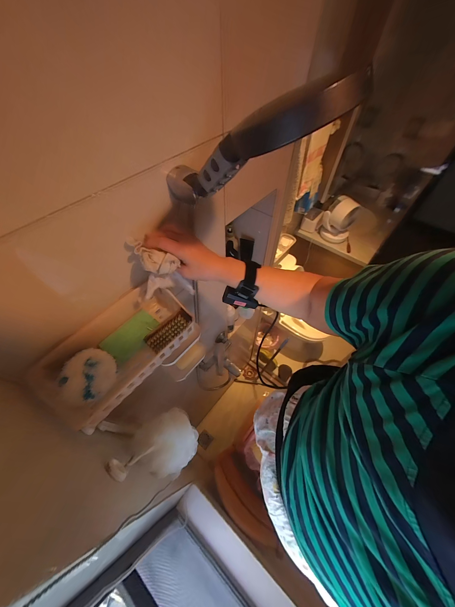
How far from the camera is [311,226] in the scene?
66.94 inches

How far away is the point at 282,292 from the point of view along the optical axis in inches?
15.24

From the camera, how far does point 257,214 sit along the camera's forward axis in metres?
0.79

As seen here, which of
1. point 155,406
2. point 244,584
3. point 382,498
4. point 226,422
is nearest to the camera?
point 382,498

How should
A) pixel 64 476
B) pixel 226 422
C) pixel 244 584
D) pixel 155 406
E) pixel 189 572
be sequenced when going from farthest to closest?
pixel 226 422 → pixel 155 406 → pixel 244 584 → pixel 189 572 → pixel 64 476

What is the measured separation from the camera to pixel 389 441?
0.559ft

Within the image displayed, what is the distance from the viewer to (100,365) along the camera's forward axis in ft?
1.25

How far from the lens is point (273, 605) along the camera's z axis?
0.66 m

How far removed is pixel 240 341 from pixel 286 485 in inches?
65.05

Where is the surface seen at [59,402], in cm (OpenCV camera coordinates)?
(-27.0, 15.8, 35.4)

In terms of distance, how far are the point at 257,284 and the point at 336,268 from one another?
56.39 inches

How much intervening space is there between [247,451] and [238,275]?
3.402 ft

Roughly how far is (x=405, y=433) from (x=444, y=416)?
0.03 m

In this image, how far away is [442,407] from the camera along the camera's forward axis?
0.15 meters

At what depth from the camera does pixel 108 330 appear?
17.17 inches

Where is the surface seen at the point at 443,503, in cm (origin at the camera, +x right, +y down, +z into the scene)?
(13.3, 12.3, 13.6)

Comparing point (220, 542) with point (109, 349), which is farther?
point (220, 542)

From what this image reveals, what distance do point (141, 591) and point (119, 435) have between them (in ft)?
0.86

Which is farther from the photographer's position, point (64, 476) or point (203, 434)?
point (203, 434)

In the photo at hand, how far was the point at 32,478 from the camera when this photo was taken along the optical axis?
16.71 inches

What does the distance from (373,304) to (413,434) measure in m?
0.11

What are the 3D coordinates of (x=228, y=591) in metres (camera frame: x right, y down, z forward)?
(0.003, 0.846, 0.648)

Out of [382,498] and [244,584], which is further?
[244,584]
